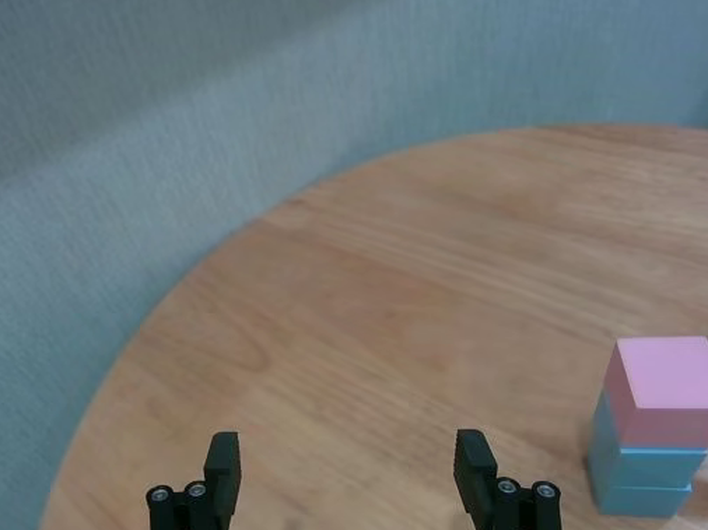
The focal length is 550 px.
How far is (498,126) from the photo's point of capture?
0.60m

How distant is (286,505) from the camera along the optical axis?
0.877ft

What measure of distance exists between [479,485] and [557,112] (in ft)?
2.01

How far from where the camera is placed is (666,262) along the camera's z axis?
0.35 metres

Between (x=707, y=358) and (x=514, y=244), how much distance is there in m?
0.18

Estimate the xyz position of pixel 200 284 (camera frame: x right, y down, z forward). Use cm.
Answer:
(-11.1, 1.4, 39.1)

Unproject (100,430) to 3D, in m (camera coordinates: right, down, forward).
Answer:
(-0.152, 0.099, 0.313)

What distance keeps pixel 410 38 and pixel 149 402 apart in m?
0.35

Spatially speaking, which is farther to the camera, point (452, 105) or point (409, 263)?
point (452, 105)

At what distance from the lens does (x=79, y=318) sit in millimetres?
370

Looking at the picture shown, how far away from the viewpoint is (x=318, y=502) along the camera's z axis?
26.7 centimetres

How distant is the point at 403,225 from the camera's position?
0.41 metres

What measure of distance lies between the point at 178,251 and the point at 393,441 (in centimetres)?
21.7

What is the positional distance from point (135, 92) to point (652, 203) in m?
0.34

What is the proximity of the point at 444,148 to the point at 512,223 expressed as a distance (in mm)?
106

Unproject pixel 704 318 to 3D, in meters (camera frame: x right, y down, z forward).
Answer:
(0.193, 0.030, 0.315)

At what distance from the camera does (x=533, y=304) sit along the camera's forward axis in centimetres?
33.8

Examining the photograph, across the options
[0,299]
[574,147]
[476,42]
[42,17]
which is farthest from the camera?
[476,42]

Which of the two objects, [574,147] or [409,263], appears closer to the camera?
[409,263]

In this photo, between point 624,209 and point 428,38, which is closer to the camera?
point 624,209

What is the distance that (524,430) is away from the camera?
28.2 centimetres

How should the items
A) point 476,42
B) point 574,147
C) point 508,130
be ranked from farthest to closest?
point 476,42 > point 508,130 > point 574,147

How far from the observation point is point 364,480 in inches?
10.72
